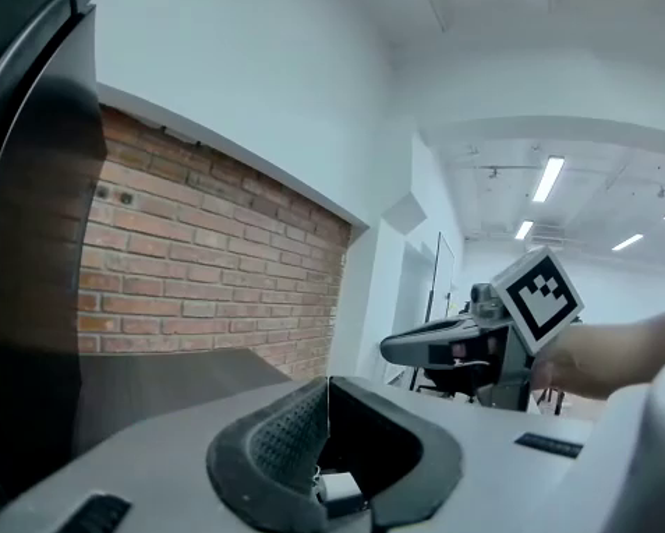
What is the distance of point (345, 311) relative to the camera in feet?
3.90

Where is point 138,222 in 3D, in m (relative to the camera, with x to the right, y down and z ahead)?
(-0.545, -0.129, 0.461)

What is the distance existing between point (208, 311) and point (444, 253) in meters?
2.20

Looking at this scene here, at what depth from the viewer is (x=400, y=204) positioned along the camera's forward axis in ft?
3.73

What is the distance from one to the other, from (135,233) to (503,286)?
76.6 centimetres

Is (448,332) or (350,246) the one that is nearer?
(448,332)

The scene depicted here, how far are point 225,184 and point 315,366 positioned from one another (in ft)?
3.28

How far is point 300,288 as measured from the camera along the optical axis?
3.219 ft

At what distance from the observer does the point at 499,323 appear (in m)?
0.15

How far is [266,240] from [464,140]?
1448 millimetres

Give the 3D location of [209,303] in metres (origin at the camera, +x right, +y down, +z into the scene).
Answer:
(-0.419, 0.125, 0.650)

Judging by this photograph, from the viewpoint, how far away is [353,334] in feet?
3.74

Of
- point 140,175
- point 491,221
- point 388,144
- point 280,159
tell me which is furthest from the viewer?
point 491,221

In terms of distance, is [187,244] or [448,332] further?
[187,244]

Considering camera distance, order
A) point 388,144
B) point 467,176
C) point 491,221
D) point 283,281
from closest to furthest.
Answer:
point 283,281 → point 388,144 → point 467,176 → point 491,221

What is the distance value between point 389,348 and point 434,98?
1671 millimetres

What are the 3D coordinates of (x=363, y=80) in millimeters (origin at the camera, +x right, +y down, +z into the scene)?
(190, -1123, 1030)

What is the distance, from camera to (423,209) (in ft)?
4.18

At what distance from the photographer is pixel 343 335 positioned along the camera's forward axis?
1167 mm

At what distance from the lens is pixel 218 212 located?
65.2 centimetres

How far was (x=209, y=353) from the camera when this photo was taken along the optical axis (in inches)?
24.75

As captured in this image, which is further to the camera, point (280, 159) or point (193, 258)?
point (280, 159)

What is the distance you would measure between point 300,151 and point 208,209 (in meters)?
0.40
